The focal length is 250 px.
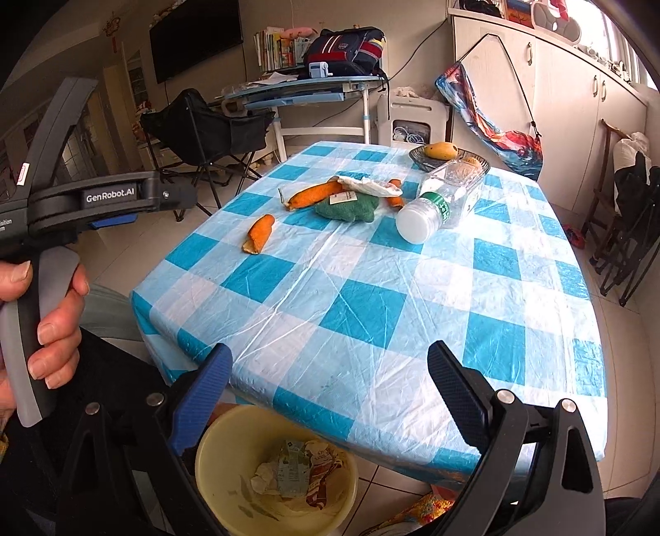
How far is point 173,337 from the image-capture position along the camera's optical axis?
19.3 cm

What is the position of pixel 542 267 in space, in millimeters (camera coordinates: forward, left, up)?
(205, -231, 10)

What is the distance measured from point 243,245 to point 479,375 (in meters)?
0.25

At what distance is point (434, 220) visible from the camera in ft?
0.71

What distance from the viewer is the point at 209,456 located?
10.23 inches

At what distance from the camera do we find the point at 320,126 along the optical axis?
141.1cm

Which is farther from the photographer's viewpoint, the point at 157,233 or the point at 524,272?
the point at 157,233

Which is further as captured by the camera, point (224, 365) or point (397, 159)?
point (397, 159)

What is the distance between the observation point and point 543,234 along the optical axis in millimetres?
244

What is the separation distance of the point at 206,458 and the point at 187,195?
32.9 cm

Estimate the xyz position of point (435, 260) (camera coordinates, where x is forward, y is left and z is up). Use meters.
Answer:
(0.231, -0.102, 0.016)

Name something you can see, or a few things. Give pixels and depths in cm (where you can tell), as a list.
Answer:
- dish (419, 159): 40.9 cm
- toppled clear plastic bottle (441, 198)
- yellow trash bin (215, 445): 27.5 cm
- green cloth (347, 208): 27.3 cm
- crumpled white wrapper (369, 186): 26.5 cm

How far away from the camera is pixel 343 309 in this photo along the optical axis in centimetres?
20.0

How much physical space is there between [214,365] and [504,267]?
259 millimetres

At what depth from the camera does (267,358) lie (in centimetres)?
17.1

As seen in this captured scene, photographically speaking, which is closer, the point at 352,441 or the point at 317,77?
the point at 352,441

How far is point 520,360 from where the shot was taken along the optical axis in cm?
14.3

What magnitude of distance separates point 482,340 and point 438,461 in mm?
94
